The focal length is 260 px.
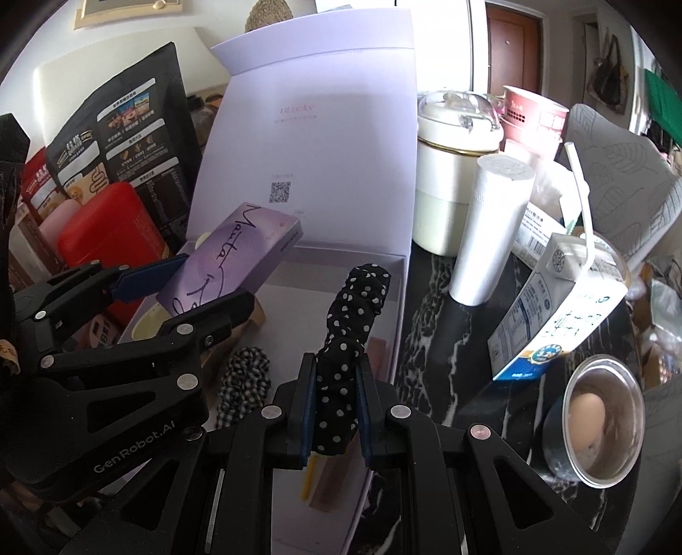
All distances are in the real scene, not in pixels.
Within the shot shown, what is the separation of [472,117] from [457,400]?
0.215 metres

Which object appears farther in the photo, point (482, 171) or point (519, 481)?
point (482, 171)

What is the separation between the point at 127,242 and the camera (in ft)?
0.573

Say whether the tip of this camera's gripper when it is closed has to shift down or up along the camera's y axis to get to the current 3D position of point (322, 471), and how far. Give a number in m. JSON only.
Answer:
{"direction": "down", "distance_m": 0.084}

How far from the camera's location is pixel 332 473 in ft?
0.468

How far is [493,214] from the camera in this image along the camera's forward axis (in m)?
0.150

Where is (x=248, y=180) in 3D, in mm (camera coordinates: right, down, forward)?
(-81, -103, 220)

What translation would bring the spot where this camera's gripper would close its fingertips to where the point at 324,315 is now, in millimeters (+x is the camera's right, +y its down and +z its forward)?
(-11, -16, 101)

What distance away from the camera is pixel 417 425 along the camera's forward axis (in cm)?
6.8

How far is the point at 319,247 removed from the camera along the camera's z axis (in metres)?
0.206

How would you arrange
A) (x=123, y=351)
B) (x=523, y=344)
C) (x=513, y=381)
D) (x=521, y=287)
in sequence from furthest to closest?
(x=521, y=287)
(x=513, y=381)
(x=523, y=344)
(x=123, y=351)

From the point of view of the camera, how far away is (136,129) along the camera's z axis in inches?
7.19

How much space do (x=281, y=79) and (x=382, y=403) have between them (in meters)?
0.306

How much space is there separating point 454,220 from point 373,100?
131 millimetres

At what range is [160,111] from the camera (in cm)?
17.9

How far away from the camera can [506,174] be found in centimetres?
12.8

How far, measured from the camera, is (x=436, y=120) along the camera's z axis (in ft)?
0.547

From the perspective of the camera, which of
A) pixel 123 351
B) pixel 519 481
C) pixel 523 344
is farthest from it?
pixel 523 344

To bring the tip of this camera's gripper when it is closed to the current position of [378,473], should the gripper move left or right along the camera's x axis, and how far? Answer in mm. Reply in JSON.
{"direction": "right", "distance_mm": 28}

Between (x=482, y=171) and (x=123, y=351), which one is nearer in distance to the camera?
(x=123, y=351)

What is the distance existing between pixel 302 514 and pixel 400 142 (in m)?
0.284

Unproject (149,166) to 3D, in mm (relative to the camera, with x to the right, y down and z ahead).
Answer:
(-204, -137, 210)

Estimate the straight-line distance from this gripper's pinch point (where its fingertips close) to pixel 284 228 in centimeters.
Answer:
8.0

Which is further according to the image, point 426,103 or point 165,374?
point 426,103

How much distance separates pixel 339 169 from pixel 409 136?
0.064m

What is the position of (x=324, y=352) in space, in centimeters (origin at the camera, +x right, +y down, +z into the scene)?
(-0.5, 2.6, 11.1)

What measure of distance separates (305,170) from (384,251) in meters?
0.096
